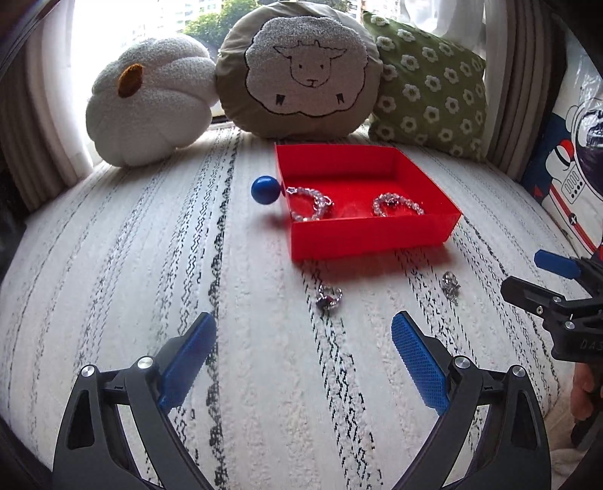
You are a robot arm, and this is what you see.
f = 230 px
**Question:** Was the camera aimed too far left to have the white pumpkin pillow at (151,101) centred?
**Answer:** No

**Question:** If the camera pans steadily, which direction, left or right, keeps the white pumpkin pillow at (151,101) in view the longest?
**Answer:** Left

